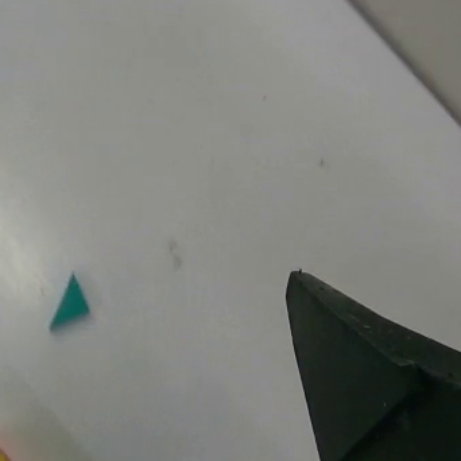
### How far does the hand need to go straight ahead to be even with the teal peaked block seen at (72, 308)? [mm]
Roughly 143 millimeters.

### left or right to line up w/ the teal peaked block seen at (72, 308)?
My answer: left.

